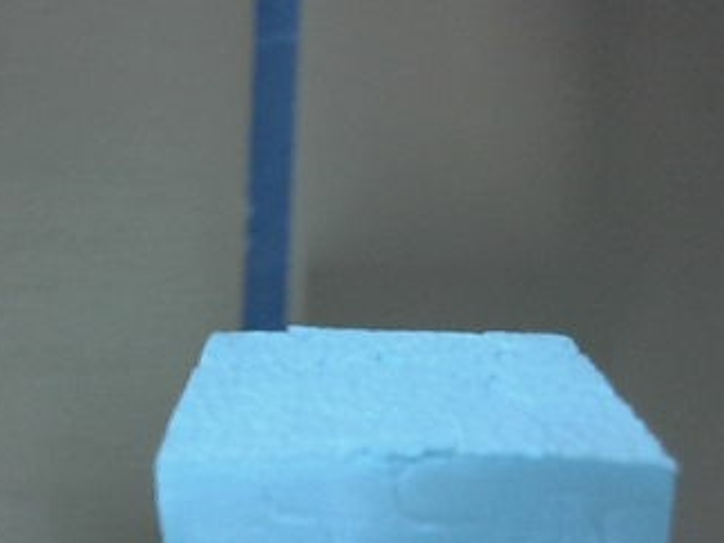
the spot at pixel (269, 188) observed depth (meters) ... 0.253
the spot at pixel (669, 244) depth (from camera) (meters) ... 0.261
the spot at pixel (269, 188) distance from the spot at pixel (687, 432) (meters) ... 0.121
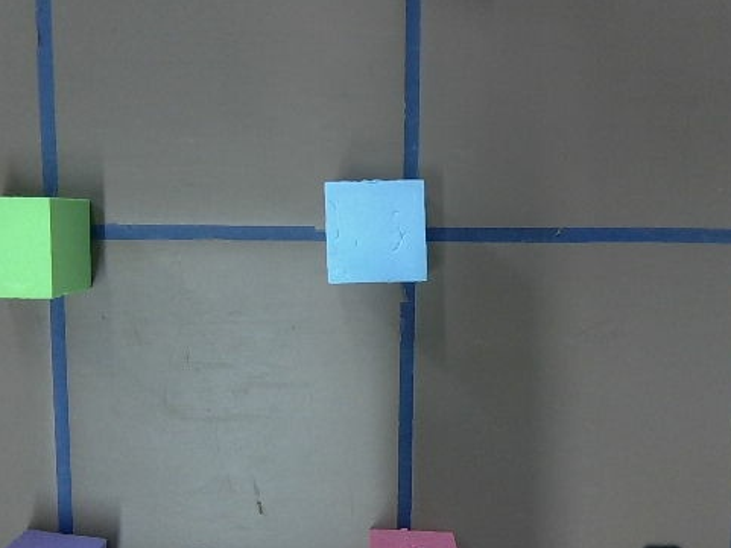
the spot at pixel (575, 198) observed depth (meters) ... 0.476
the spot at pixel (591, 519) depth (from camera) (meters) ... 0.493
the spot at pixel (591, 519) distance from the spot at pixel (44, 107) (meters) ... 0.469
